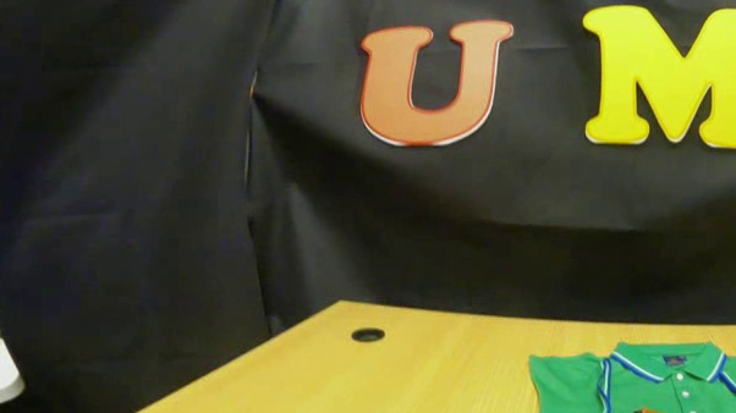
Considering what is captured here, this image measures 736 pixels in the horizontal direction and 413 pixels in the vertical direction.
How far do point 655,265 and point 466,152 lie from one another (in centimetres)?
39.0

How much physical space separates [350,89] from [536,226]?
0.465m

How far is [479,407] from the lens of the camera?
1.276 feet

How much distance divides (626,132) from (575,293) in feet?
1.067

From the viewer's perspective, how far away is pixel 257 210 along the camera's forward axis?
866mm

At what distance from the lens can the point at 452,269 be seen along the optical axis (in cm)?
68.5

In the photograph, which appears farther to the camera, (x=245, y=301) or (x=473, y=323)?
(x=245, y=301)

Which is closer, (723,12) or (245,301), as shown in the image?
(723,12)

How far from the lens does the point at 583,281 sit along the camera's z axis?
566 millimetres

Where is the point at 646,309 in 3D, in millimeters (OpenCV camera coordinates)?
(453, 195, 508)

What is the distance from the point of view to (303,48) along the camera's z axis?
0.811 meters

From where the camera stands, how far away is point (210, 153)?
0.816 meters

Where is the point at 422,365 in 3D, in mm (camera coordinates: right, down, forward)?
(64, 255, 515)

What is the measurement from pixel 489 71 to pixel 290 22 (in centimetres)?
51.0

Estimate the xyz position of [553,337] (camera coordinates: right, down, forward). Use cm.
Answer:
(28.3, 23.9, 53.5)

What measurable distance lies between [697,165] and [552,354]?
42.0 cm

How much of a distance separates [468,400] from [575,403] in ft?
0.424

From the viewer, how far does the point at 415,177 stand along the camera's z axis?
2.261 feet

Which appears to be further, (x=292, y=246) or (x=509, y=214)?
(x=292, y=246)

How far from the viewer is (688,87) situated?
1.471 feet

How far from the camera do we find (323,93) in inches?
30.82
